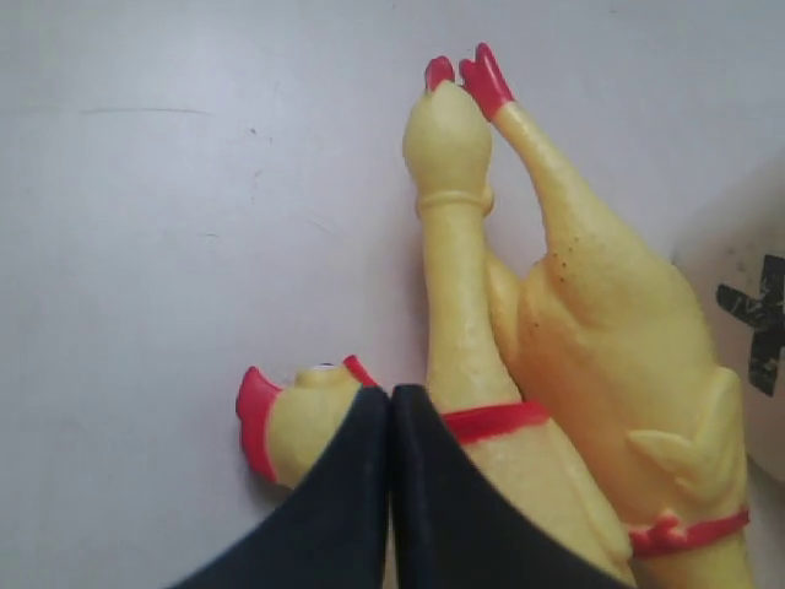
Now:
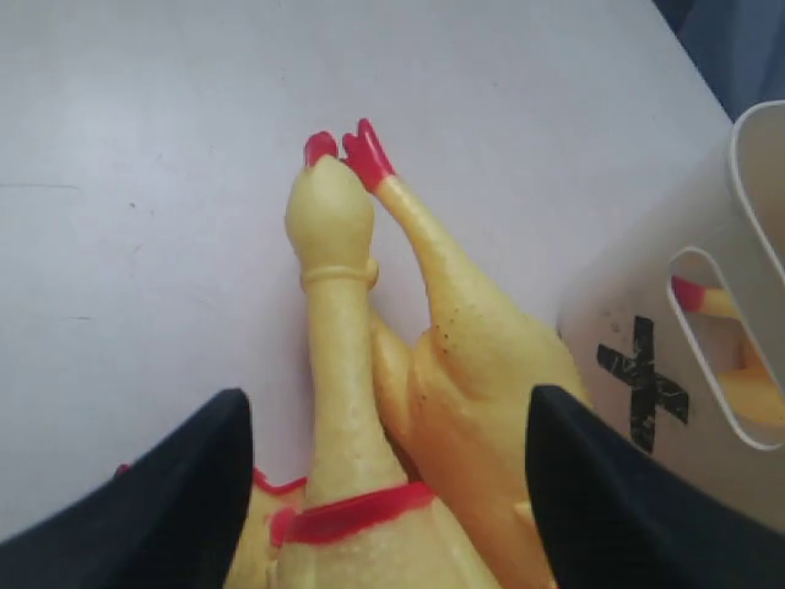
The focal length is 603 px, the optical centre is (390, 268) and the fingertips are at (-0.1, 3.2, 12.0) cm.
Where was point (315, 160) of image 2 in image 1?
[435, 85]
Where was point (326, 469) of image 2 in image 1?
[444, 381]
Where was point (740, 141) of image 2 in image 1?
out of view
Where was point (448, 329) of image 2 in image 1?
[566, 257]
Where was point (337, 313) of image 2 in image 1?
[454, 237]
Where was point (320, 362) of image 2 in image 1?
[436, 284]
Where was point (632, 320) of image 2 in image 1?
[761, 259]
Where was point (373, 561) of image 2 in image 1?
[491, 469]
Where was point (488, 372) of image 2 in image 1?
[607, 301]
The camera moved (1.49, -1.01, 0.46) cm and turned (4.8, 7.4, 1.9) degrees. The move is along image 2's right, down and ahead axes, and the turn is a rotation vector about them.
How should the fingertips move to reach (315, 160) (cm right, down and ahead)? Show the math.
Same point in image 1: (435, 85)
Lens distortion: small
Without the rotation = (435, 85) rotated by (-4.8, -7.4, -1.9) degrees = (352, 139)
Shift in x = 352 - 315 = 37 px
Pixels from centre = 352 - 390 = -38 px
Depth = (focal length · move right - pixels from centre · move ahead) / shift = (603 · 1.49 - (-38) · 0.46) / 37 = (898.47 - (-17.48)) / 37 = 915.95 / 37 = 24.8 cm
Right of the camera = (x - centre x) · depth / focal length = (315 - 390) · 24.8 / 603 = -3.1 cm
Down from the camera = (y - centre y) · depth / focal length = (160 - 268) · 24.8 / 603 = -4.4 cm
Offset = (right, down, depth) - fingertips = (-3.1, -4.4, 24.8) - (-0.1, 3.2, 12.0) = (-3.0, -7.6, 12.8) cm
Between the fingers? no
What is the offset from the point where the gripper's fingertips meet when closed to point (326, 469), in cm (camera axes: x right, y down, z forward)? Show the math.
Same point in image 1: (444, 381)
Lens distortion: small
Without the rotation = (444, 381) rotated by (-4.8, -7.4, -1.9) degrees = (371, 433)
Shift in x = 371 - 326 = 45 px
Pixels from centre = 371 - 390 = -19 px
Depth = (focal length · move right - pixels from centre · move ahead) / shift = (603 · 1.49 - (-19) · 0.46) / 45 = (898.47 - (-8.74)) / 45 = 907.21 / 45 = 20.2 cm
Right of the camera = (x - centre x) · depth / focal length = (326 - 390) · 20.2 / 603 = -2.1 cm
Down from the camera = (y - centre y) · depth / focal length = (469 - 268) · 20.2 / 603 = 6.7 cm
Offset = (right, down, depth) - fingertips = (-2.1, 6.7, 20.2) - (-0.1, 3.2, 12.0) = (-2.0, 3.5, 8.2) cm
Between the fingers? no
